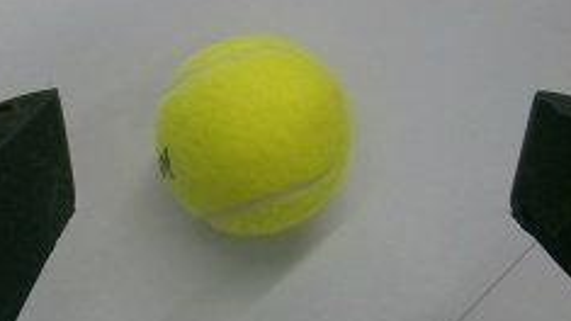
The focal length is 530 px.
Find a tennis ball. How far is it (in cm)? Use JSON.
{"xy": [251, 108], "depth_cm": 15.0}
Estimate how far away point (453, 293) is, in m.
0.199
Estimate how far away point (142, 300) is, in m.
0.184
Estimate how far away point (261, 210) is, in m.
0.160
